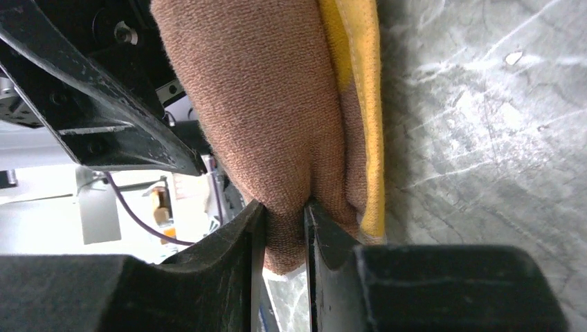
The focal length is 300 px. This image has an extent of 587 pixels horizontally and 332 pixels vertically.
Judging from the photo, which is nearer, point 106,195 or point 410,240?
point 410,240

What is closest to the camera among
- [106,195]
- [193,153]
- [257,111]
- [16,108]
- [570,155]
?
[570,155]

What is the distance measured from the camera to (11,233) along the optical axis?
260.1 centimetres

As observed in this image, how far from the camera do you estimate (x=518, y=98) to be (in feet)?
0.25

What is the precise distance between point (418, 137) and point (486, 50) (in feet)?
0.12

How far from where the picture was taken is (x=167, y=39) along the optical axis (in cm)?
11.2

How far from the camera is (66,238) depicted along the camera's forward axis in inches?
107.73

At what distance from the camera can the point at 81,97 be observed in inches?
5.97

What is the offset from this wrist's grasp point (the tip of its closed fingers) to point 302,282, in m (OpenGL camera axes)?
(0.008, -0.077, -0.093)

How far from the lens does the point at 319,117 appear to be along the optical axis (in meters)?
0.12

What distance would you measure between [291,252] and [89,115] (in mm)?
126

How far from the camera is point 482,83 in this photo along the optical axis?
0.09m

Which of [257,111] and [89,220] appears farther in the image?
[89,220]

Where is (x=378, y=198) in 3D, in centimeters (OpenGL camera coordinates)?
(3.2, -1.3, -12.0)

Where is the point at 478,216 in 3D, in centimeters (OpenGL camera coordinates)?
(5.5, -1.6, -9.2)

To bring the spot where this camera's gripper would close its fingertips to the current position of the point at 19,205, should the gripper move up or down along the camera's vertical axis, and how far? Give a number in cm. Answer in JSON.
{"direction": "down", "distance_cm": 33.9}

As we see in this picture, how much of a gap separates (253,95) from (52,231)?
3.46 meters

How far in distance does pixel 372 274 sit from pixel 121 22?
209 mm

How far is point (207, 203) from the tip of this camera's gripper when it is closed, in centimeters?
68.2

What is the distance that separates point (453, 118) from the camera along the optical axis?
96 millimetres

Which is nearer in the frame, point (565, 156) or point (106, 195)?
point (565, 156)

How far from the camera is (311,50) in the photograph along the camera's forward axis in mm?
118

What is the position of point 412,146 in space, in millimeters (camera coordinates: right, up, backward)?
(43, 7, -113)

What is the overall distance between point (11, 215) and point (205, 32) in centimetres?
355.8

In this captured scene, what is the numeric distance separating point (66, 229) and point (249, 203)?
11.200 ft

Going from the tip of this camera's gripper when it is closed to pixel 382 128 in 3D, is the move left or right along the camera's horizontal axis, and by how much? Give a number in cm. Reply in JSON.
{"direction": "right", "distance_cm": 3.8}

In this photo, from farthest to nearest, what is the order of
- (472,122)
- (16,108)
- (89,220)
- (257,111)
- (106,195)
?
(106,195) > (89,220) > (16,108) > (257,111) > (472,122)
